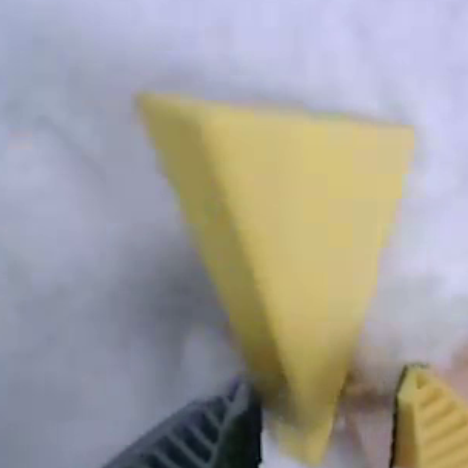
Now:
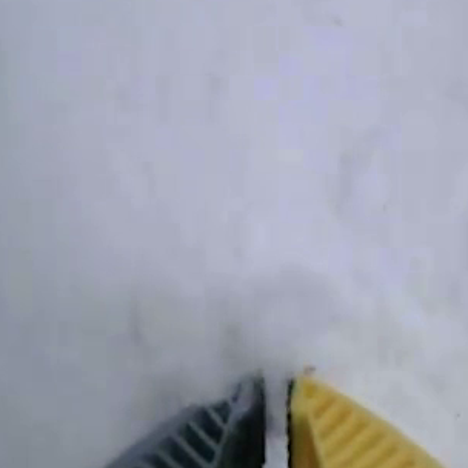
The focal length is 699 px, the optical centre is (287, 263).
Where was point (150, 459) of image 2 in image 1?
on the gripper
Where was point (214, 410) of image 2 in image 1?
on the gripper
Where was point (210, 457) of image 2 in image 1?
on the gripper
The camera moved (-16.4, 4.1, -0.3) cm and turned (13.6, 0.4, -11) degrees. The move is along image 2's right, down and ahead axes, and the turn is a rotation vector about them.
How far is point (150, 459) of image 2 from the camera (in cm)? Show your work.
Same point in image 1: it moves with the camera, so can't triangulate
Depth by eye: about 10.1 cm
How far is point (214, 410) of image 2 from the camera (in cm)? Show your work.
Same point in image 1: it moves with the camera, so can't triangulate
Depth by eye: about 11.6 cm
